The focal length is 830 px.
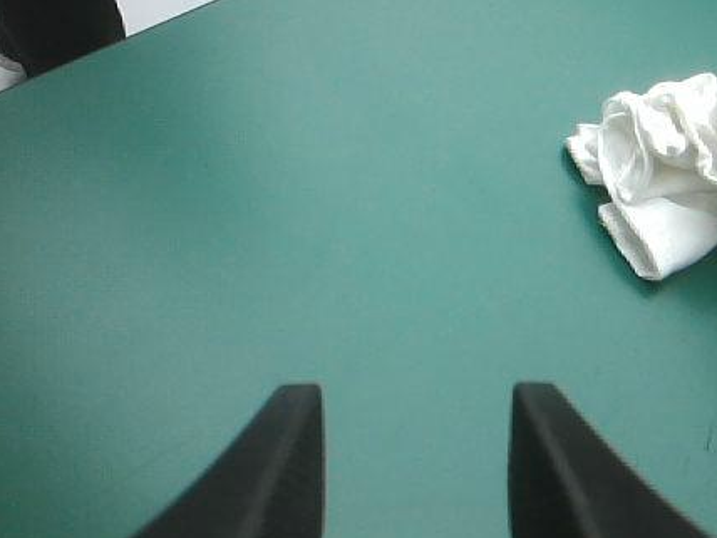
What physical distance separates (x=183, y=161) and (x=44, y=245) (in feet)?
0.362

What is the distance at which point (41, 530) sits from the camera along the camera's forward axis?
0.482m

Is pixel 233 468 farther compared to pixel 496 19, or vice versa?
pixel 496 19

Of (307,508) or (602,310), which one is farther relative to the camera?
(602,310)

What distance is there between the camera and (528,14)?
2.316 feet

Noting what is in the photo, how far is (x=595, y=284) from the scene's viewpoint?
56.7cm

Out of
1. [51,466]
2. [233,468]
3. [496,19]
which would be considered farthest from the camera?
[496,19]

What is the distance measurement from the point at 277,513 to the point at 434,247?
19.54 inches

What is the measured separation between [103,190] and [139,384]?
0.155 metres

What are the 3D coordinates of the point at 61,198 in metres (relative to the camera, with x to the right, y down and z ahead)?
(-0.207, -0.050, 0.597)

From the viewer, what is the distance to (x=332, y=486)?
0.494m

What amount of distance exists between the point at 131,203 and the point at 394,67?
0.768ft

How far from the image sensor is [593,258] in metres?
0.578

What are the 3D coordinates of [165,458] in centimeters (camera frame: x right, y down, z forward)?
(-11.2, 11.0, 50.2)

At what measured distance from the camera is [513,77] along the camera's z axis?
0.667m

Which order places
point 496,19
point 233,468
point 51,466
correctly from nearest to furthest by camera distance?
point 233,468 < point 51,466 < point 496,19

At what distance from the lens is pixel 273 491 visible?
88mm

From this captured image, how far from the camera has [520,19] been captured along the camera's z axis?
0.702m

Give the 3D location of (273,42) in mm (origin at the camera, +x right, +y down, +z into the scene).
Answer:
(-69, -187, 680)

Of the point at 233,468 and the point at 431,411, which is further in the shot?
the point at 431,411

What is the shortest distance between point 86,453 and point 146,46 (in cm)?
33.3

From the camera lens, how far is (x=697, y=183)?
1.859 ft

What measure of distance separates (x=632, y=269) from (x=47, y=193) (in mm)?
414
